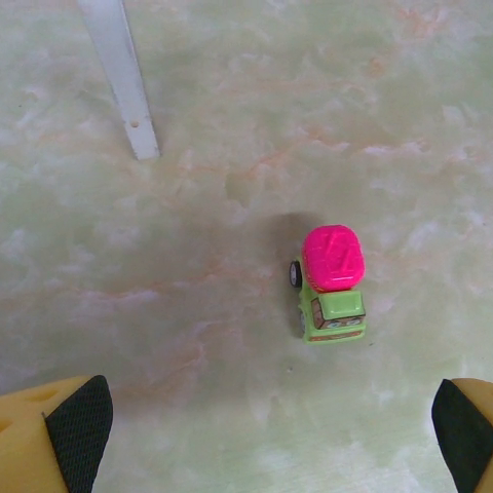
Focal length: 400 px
Q: Test item: indicate whether the blocky plastic toy truck is located left or right of the gripper.
1: left
2: right
A: 2
Q: Along the approach axis only, how far from the fingertips to the blocky plastic toy truck?
1: 0.077 m
2: 0.169 m
A: 1
